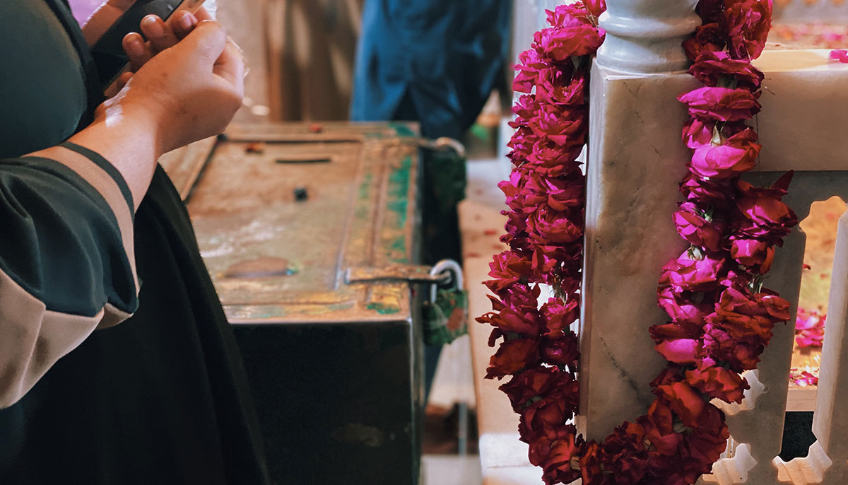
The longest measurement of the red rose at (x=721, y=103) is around 0.06 meters.
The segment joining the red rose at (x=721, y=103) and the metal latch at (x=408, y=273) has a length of 0.59 meters.
